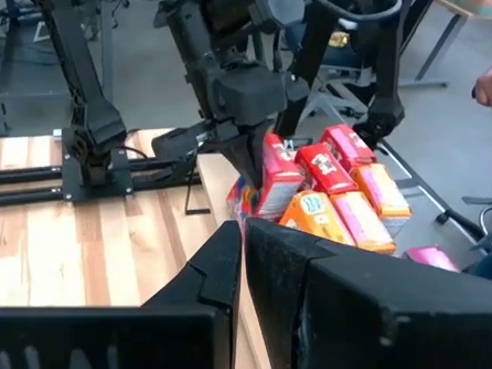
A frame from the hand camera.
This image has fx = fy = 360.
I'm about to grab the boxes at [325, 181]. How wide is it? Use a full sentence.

To grasp the boxes at [325, 181], the gripper must open about 42 mm.

